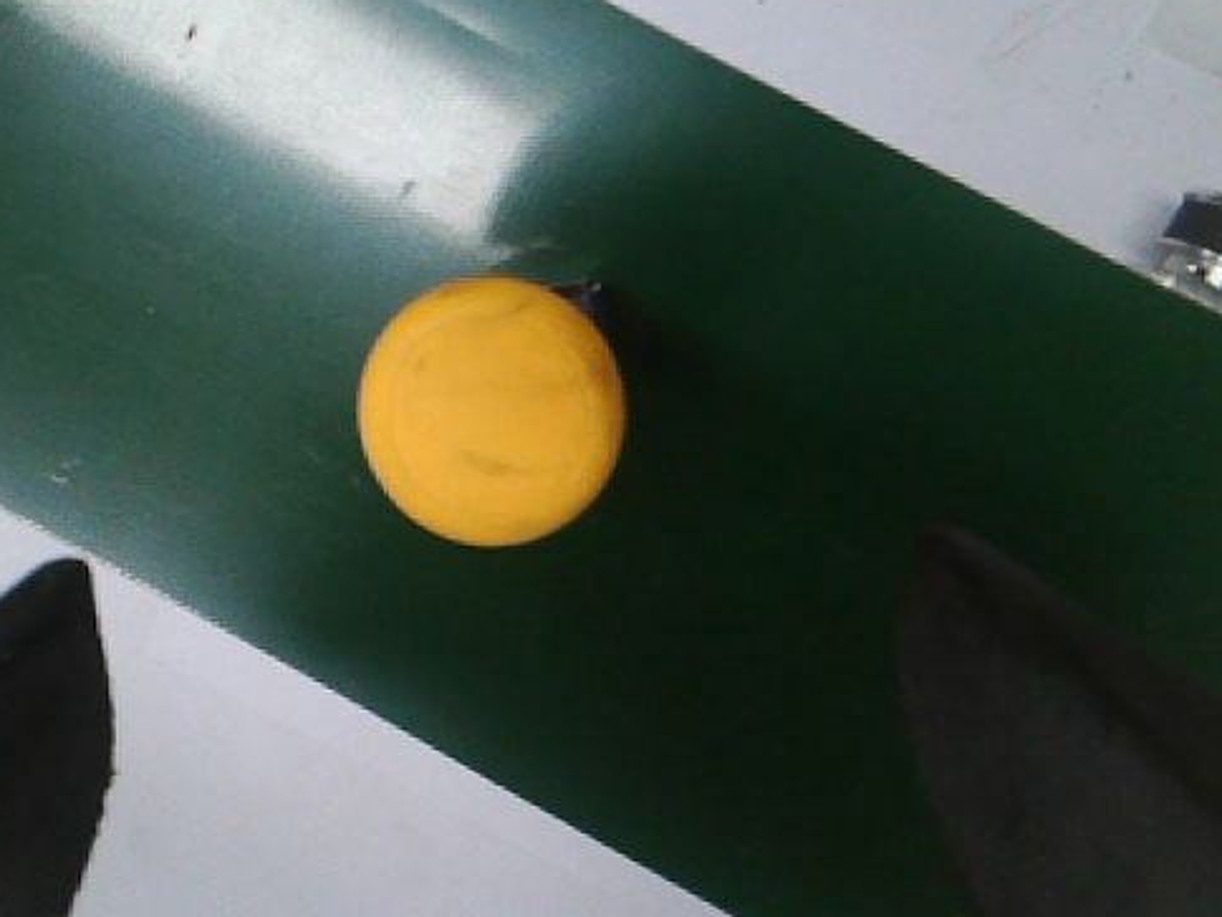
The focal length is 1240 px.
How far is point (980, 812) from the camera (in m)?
0.100
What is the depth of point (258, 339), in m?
0.250
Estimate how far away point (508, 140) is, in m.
0.243
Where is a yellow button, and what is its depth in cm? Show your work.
Position in the image: (491, 392)
Endpoints: (359, 411), (624, 411)
Apparent span = 624 - 359 = 265 px
Physical span: about 3.3 cm
Depth = focal length * physical span / apparent span = 1240 * 3.3 / 265 = 15.4 cm
